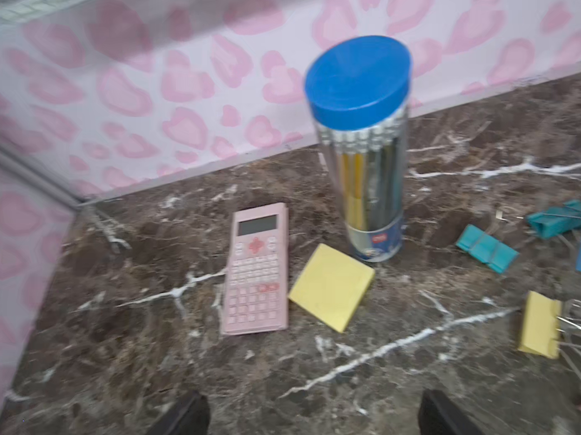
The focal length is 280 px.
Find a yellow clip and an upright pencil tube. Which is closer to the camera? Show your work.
Yellow clip: at (540, 325), depth ≈ 25.1 cm
Upright pencil tube: at (364, 170), depth ≈ 20.3 cm
Depths: 20.3 < 25.1
Closer: upright pencil tube
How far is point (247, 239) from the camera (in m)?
0.378
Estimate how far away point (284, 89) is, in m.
0.413
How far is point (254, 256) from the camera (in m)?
0.363
